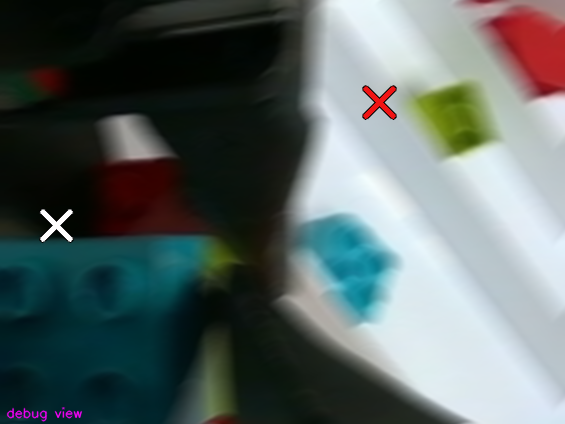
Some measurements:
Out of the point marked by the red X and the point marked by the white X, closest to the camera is the point marked by the white X.
